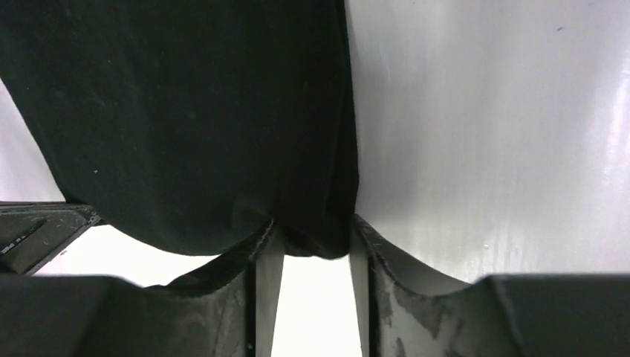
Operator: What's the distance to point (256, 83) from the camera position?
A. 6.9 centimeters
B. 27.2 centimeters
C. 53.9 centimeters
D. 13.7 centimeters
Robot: D.
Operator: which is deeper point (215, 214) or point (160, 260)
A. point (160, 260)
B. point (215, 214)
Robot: A.
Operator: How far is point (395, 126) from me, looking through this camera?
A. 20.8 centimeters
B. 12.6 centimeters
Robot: B.
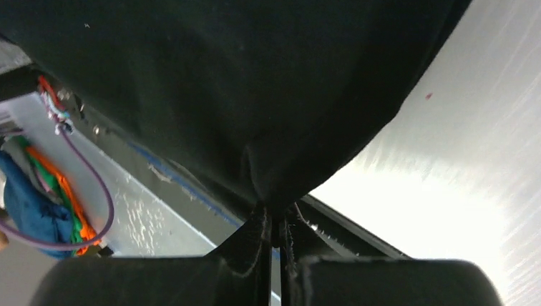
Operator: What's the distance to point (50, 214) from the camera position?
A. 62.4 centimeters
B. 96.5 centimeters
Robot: A.
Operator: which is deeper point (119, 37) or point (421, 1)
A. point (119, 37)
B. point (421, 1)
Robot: A.
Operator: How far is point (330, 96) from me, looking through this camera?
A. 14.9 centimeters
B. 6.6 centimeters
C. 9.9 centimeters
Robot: A.
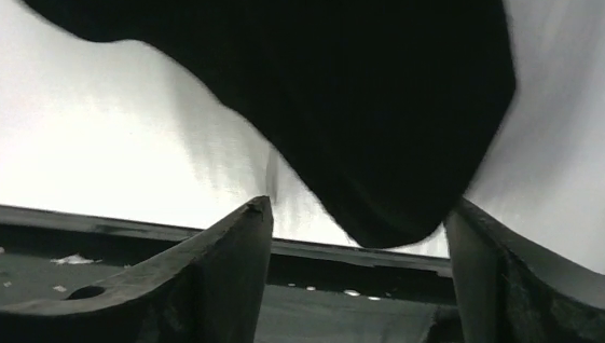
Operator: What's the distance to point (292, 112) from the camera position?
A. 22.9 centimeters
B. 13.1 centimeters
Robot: B.
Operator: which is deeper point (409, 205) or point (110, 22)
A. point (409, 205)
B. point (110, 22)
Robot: A.
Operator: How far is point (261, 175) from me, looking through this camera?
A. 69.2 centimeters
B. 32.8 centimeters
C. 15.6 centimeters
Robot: C.
